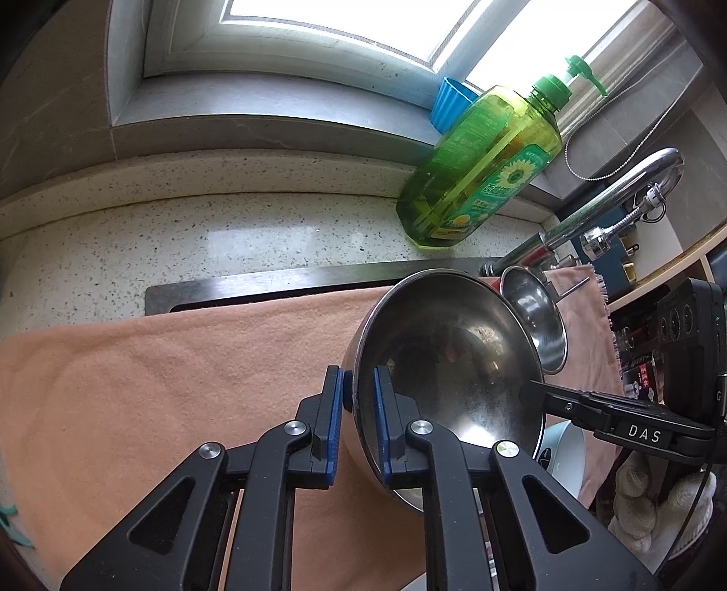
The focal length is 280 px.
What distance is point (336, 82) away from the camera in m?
0.262

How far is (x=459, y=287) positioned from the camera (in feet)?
0.557

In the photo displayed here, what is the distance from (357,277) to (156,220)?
0.199 meters

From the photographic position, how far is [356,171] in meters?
0.272

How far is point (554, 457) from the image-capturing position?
151mm

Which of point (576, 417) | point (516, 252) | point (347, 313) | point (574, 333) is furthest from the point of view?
point (574, 333)

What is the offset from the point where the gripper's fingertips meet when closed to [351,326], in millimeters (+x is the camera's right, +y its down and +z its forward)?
(-5, -17, 70)

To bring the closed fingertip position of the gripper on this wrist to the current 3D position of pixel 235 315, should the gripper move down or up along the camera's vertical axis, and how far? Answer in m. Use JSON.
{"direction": "up", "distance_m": 0.026}

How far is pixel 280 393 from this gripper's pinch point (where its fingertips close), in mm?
60

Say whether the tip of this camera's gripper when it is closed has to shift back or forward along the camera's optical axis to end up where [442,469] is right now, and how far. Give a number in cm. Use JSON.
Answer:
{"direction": "back", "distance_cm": 7.0}

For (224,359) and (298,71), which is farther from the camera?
(298,71)

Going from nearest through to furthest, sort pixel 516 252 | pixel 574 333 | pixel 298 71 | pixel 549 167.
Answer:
1. pixel 298 71
2. pixel 516 252
3. pixel 574 333
4. pixel 549 167

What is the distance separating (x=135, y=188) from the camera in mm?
177

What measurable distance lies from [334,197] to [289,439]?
0.892 ft

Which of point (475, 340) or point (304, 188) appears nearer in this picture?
point (475, 340)

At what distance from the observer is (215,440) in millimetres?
131

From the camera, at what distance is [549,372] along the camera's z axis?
0.193 m

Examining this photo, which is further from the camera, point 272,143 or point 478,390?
point 272,143

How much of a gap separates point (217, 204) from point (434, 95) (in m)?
0.333

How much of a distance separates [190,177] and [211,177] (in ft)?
0.070

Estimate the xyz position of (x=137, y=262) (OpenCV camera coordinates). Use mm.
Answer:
(-185, -33, 178)

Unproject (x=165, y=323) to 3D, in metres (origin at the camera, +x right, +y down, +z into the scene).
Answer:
(-0.122, 0.014, 0.145)

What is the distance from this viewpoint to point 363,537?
0.444 feet

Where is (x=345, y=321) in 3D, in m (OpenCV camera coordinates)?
(-0.009, 0.014, 0.200)

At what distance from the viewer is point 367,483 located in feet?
0.507

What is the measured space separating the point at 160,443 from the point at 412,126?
0.380 metres

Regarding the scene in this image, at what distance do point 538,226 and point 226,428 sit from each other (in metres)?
0.679
